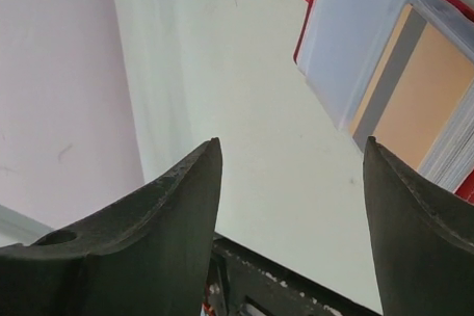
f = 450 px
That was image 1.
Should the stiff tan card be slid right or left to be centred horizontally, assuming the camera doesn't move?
left
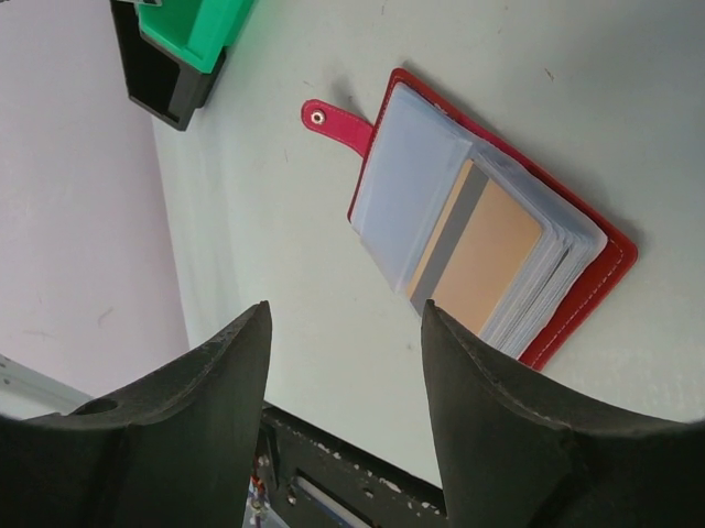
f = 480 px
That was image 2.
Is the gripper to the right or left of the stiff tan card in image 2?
left
